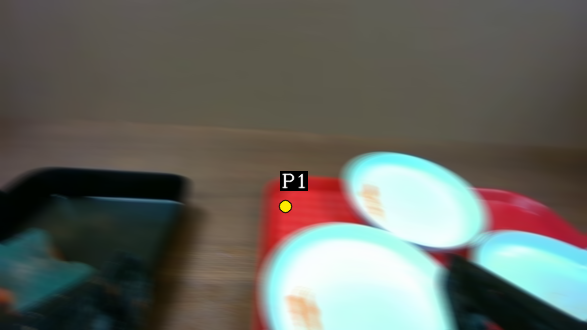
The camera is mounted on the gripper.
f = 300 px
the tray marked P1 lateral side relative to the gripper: left
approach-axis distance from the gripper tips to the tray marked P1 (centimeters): 26.2
